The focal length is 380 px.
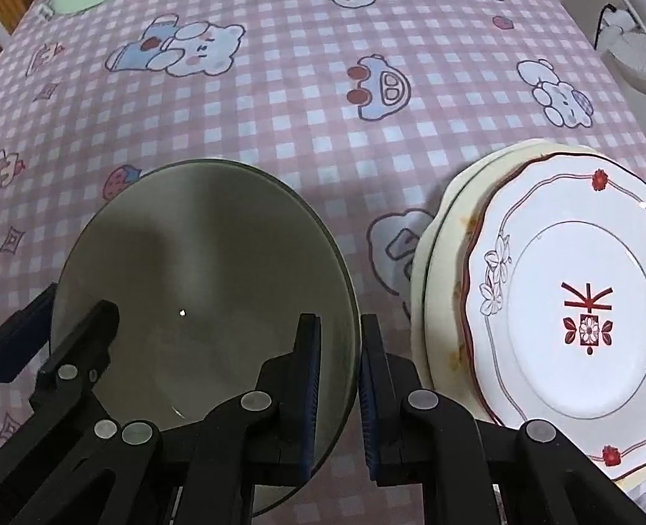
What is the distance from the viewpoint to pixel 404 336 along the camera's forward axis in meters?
0.20

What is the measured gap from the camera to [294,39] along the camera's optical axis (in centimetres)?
27.5

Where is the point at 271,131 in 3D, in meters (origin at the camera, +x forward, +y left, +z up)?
(0.245, 0.035, 0.088)

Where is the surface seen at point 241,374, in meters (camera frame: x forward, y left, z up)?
(0.158, 0.035, -0.049)

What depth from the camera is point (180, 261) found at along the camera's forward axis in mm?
155

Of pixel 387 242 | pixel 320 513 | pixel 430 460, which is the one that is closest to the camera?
pixel 430 460

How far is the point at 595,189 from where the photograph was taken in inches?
6.99

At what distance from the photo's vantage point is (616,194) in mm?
175

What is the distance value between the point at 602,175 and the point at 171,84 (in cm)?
31.3

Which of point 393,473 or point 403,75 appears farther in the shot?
point 403,75

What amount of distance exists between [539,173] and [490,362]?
0.10 m

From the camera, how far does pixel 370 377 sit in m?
0.09

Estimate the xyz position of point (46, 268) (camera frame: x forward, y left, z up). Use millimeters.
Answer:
(218, 195, -8)

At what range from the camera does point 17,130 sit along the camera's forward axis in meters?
0.26

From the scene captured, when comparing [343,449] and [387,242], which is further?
[387,242]

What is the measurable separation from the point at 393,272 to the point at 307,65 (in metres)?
0.17

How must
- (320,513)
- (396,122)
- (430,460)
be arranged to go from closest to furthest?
(430,460) < (320,513) < (396,122)

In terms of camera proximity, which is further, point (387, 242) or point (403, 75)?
point (403, 75)

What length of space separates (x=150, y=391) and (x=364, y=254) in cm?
13.5

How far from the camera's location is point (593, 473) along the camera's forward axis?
0.168ft

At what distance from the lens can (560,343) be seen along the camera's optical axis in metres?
0.17

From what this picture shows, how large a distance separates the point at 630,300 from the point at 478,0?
317 mm

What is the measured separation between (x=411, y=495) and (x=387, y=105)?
0.25m
